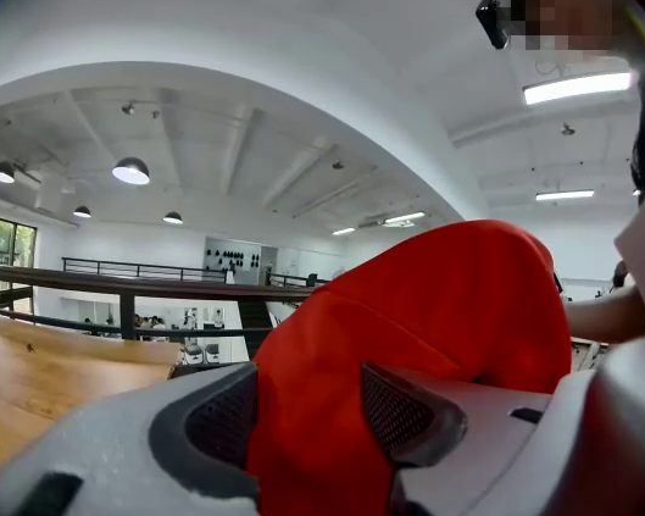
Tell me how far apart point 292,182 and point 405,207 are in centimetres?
358.5

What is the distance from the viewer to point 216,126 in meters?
2.890

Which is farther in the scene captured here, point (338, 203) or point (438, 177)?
point (338, 203)

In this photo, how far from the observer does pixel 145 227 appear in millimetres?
4454

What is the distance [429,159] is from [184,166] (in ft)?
17.996

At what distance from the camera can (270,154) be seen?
12.901 ft

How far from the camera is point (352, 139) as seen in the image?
136.3cm

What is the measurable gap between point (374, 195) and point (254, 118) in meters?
3.662

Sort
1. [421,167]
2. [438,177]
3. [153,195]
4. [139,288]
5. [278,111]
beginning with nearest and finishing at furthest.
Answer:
[139,288], [278,111], [421,167], [438,177], [153,195]

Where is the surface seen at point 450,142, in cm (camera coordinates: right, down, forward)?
(218.9, -200.8, 256.9)

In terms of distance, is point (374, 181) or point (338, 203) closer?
point (374, 181)

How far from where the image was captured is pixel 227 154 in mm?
3816

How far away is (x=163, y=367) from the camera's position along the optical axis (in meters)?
0.383

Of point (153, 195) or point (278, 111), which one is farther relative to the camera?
point (153, 195)

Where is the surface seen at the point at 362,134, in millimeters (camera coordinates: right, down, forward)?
(321, -967, 1305)

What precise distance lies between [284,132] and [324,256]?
5297 millimetres

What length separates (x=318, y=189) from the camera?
540.7 cm

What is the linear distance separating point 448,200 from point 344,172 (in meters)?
2.811

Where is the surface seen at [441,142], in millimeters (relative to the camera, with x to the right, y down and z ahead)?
(1828, -1793, 2342)

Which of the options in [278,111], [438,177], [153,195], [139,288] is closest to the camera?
[139,288]

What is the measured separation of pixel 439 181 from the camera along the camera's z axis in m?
2.099

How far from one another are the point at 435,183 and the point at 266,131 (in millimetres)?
3146

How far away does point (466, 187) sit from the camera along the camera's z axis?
112.40 inches
